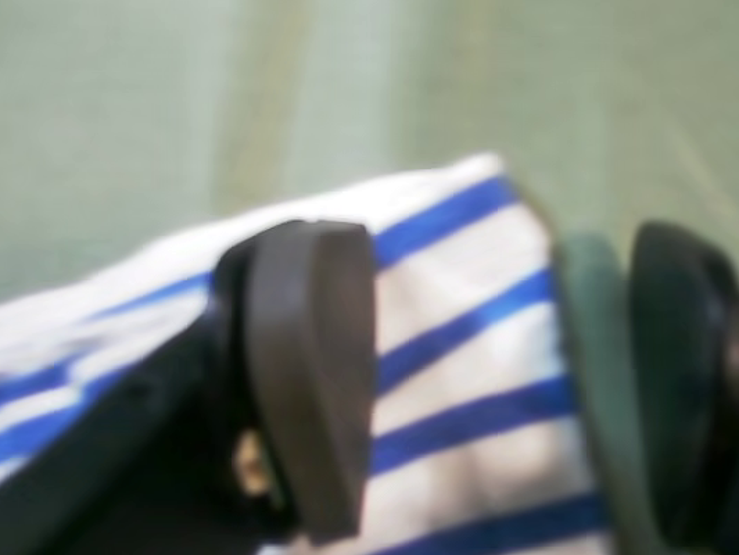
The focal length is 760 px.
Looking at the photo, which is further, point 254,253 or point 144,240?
point 144,240

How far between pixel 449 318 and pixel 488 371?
1.0cm

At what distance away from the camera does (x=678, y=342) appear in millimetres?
83

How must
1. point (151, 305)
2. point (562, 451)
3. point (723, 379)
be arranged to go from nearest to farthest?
point (723, 379) < point (562, 451) < point (151, 305)

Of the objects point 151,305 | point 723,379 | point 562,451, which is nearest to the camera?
point 723,379

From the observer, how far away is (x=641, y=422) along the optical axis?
10.5 centimetres

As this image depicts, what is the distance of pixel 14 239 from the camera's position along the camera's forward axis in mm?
146

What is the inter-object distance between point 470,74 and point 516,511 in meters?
0.072

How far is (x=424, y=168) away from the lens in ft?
0.418

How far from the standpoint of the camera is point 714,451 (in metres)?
0.077

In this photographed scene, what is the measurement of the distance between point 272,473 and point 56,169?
84mm

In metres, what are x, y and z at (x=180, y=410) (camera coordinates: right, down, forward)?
(-0.019, 0.014, 0.083)

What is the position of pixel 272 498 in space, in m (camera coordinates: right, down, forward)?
(-0.011, 0.026, 0.091)

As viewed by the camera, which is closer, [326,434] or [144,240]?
[326,434]

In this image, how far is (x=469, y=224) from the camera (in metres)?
0.122

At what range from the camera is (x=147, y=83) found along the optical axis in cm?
14.8

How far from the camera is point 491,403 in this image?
0.368 feet

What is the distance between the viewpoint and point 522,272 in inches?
4.60

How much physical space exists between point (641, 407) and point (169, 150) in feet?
0.301

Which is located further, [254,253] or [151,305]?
[151,305]

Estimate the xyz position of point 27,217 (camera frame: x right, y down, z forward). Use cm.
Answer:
(-5.9, -1.0, 14.7)

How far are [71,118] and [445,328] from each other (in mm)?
80
